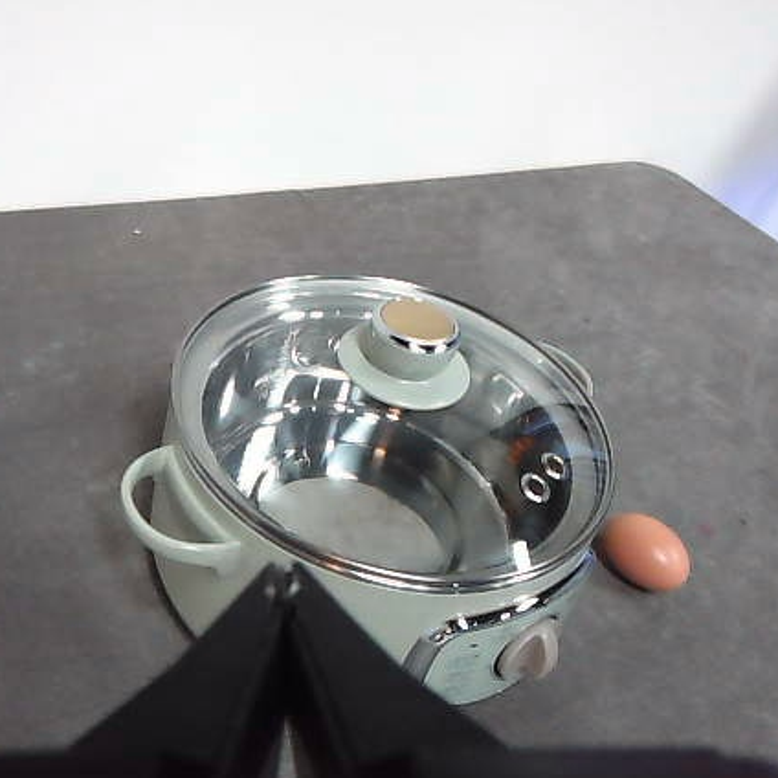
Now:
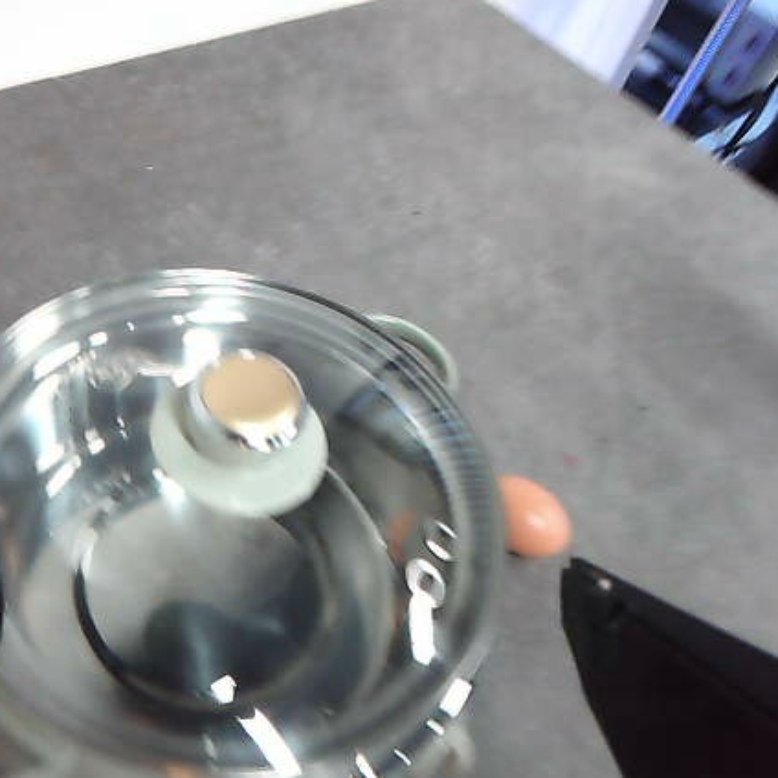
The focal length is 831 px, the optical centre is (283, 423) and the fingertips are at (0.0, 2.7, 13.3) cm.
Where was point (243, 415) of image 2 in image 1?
[409, 333]
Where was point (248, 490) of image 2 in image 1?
[403, 391]
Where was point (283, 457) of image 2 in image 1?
[432, 374]
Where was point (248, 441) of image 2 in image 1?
[409, 344]
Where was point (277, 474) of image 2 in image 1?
[426, 386]
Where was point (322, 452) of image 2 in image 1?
[462, 385]
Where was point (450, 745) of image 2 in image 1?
[541, 635]
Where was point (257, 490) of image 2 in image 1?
[410, 392]
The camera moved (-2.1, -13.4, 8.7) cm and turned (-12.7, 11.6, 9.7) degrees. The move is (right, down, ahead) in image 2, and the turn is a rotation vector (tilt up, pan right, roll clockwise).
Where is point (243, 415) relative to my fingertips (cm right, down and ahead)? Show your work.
Match in image 1: (409, 333)
Lens distortion: small
With the camera's turn undone = (409, 333) rotated by (12.7, -11.6, -9.7) degrees = (208, 134)
Disparity in y = 134 - 415 = -281 px
Pixels from centre = 134 - 423 = -289 px
Depth = (focal length * move down - pixels from centre * move ahead) / disparity = (831 * (-13.4) - (-289) * 8.7) / (-281) = (-11135.4 - (-2514.3)) / (-281) = -8621.1 / (-281) = 30.7 cm
Right of the camera = (x - centre x) * depth / focal length = (243 - 283) * 30.7 / 831 = -1.5 cm
Down from the camera = (y - centre y) * depth / focal length = (415 - 423) * 30.7 / 831 = -0.3 cm
Offset = (right, down, depth) - fingertips = (-1.5, -0.3, 30.7) - (0.0, 2.7, 13.3) = (-1.5, -3.0, 17.4) cm
Between the fingers? no
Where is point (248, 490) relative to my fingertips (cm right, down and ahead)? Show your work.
Match in image 1: (403, 391)
Lens distortion: small
With the camera's turn undone = (403, 391) rotated by (12.7, -11.6, -9.7) degrees = (212, 197)
Disparity in y = 197 - 490 = -293 px
Pixels from centre = 197 - 423 = -226 px
Depth = (focal length * move down - pixels from centre * move ahead) / disparity = (831 * (-13.4) - (-226) * 8.7) / (-293) = (-11135.4 - (-1966.2)) / (-293) = -9169.2 / (-293) = 31.3 cm
Right of the camera = (x - centre x) * depth / focal length = (248 - 283) * 31.3 / 831 = -1.3 cm
Down from the camera = (y - centre y) * depth / focal length = (490 - 423) * 31.3 / 831 = 2.5 cm
Offset = (right, down, depth) - fingertips = (-1.3, 2.5, 31.3) - (0.0, 2.7, 13.3) = (-1.3, -0.2, 18.0) cm
Between the fingers? no
